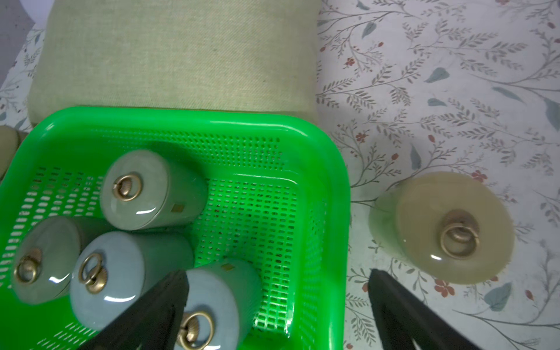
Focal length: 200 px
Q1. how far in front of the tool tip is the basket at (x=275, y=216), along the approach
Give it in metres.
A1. 0.144 metres from the fingertips.

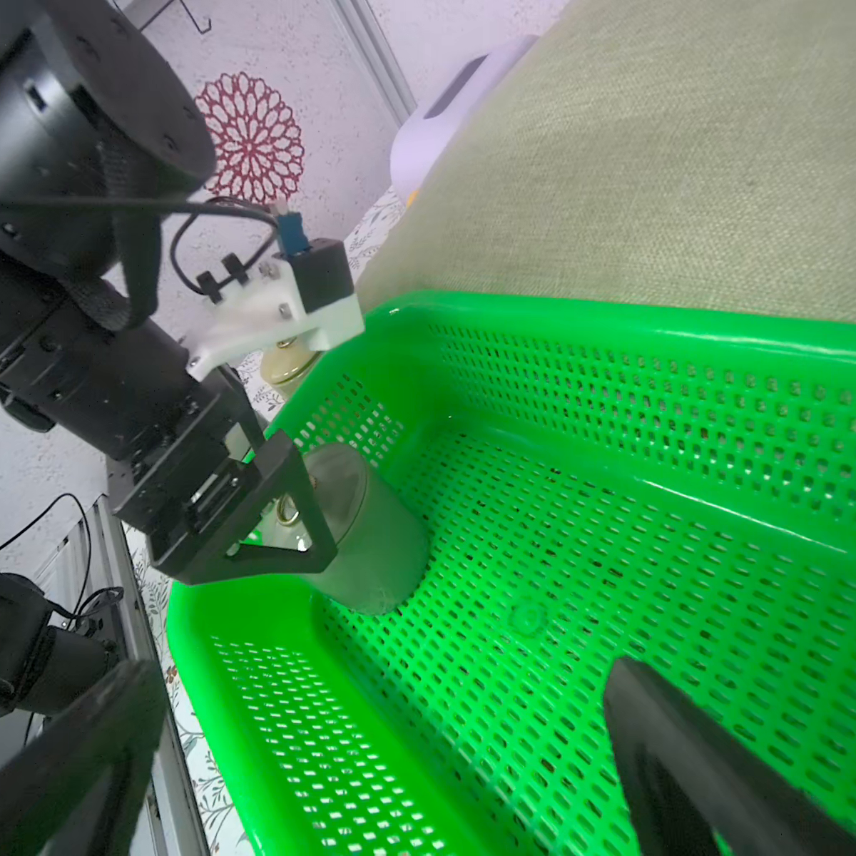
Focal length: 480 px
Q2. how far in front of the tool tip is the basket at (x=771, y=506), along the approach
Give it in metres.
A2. 0.122 metres from the fingertips.

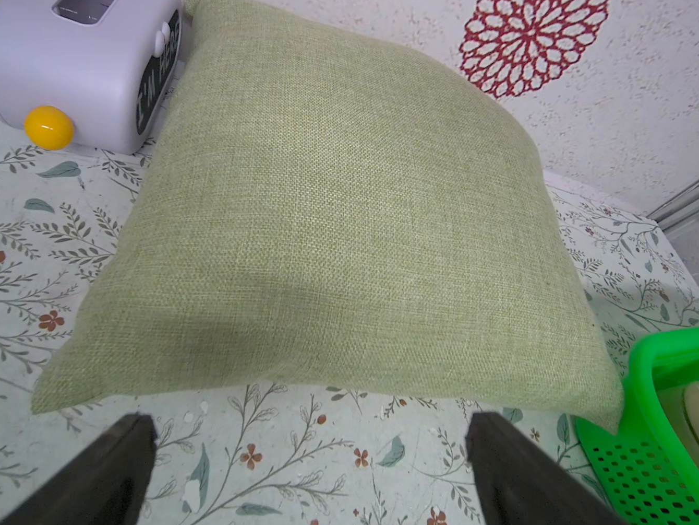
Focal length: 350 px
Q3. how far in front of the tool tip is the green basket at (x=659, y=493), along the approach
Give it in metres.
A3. 0.084 metres from the fingertips.

